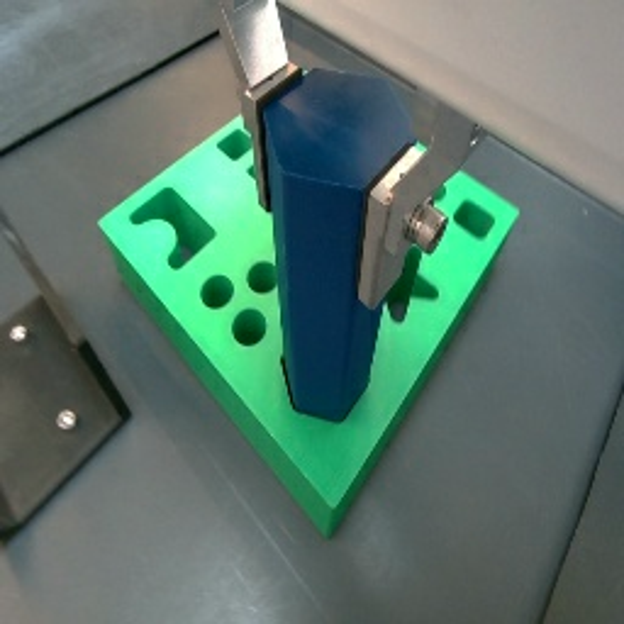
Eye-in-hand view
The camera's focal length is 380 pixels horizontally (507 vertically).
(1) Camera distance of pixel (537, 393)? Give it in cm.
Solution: 28.2 centimetres.
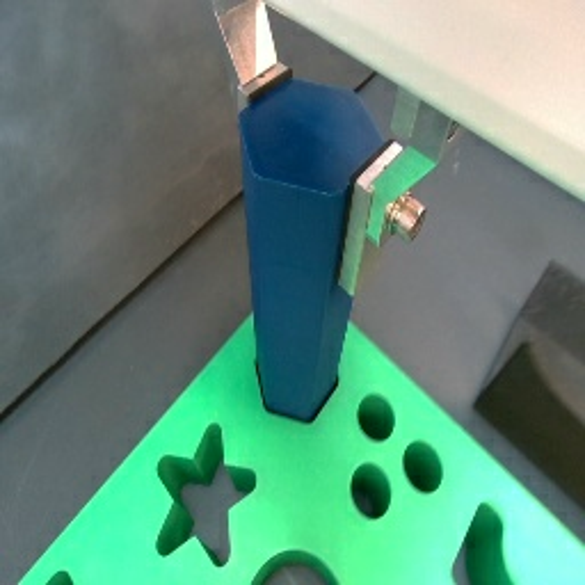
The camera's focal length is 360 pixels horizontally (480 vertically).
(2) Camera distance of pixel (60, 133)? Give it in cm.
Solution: 27.5 centimetres.
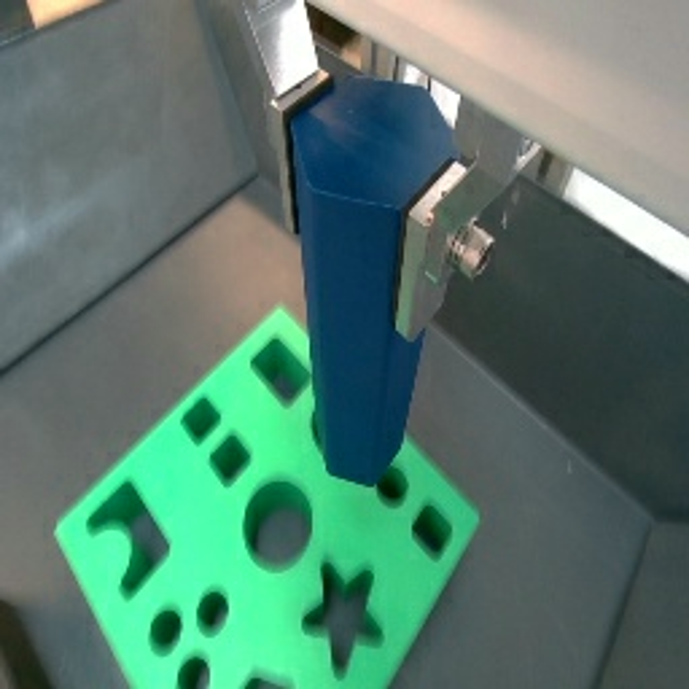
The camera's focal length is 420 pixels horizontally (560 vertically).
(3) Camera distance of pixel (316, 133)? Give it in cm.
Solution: 13.4 centimetres.
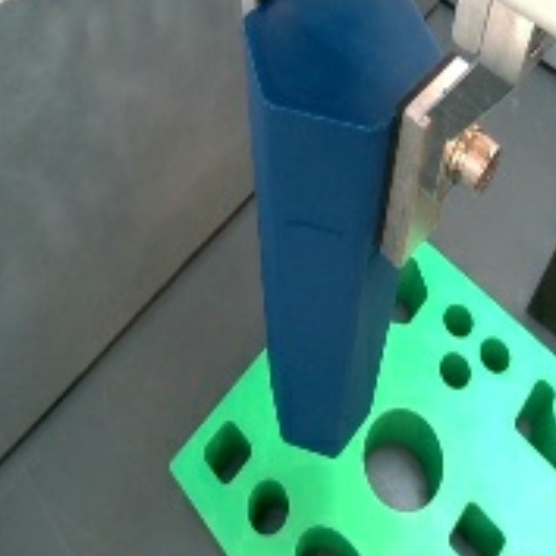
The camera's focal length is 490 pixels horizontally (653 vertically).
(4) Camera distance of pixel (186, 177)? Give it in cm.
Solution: 45.7 centimetres.
